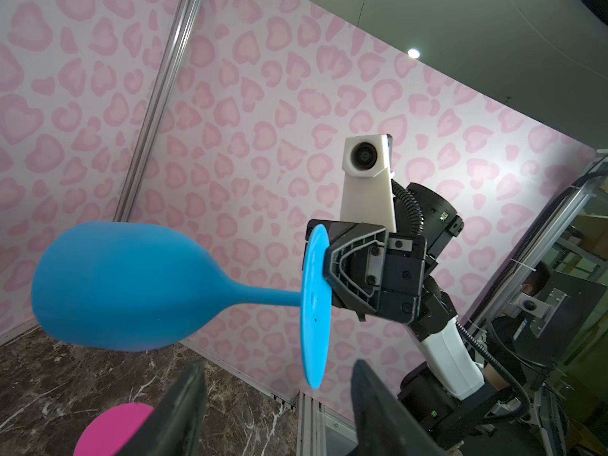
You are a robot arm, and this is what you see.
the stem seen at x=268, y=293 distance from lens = 0.143 m
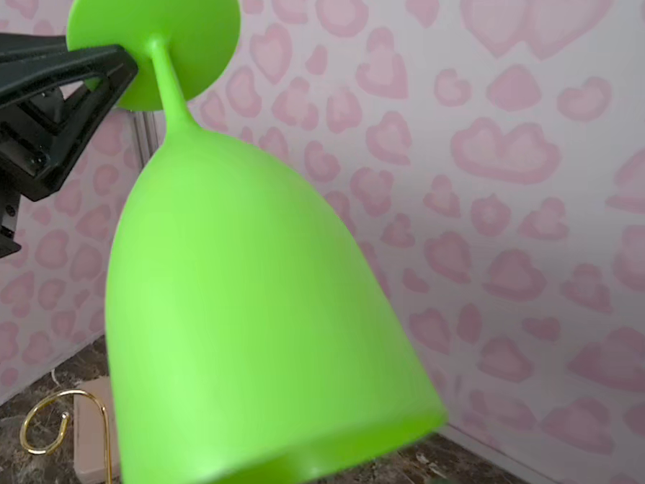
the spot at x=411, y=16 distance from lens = 0.568 m
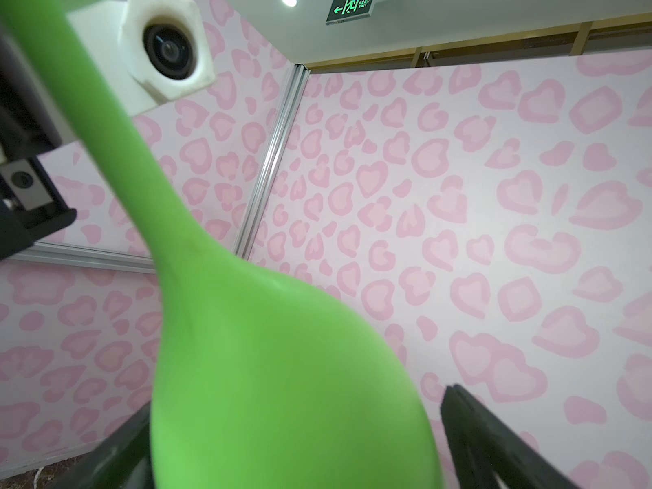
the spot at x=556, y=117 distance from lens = 0.423 m
